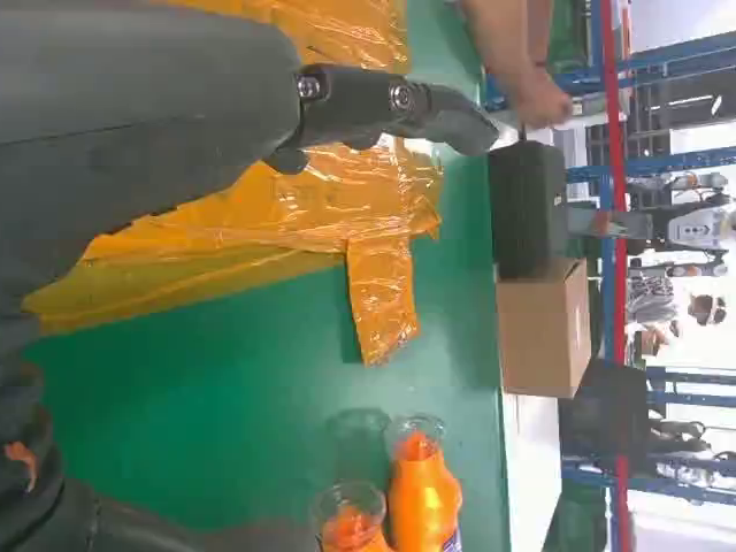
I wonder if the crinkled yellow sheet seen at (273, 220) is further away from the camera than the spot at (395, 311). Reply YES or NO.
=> NO.
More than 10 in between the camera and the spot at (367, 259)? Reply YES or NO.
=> YES.
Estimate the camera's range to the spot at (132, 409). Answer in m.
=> Roughly 0.273 m.
